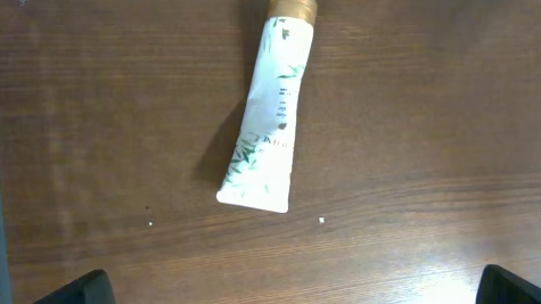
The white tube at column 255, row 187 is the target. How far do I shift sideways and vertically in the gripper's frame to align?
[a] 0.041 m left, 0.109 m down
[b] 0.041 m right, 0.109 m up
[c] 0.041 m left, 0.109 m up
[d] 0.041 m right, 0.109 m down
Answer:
a
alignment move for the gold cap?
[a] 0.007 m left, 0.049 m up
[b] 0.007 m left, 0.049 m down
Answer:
a
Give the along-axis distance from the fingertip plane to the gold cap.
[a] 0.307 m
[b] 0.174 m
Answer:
a
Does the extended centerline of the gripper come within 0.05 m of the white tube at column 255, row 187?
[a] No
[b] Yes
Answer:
a
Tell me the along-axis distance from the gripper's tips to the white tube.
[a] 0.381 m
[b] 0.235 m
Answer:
b
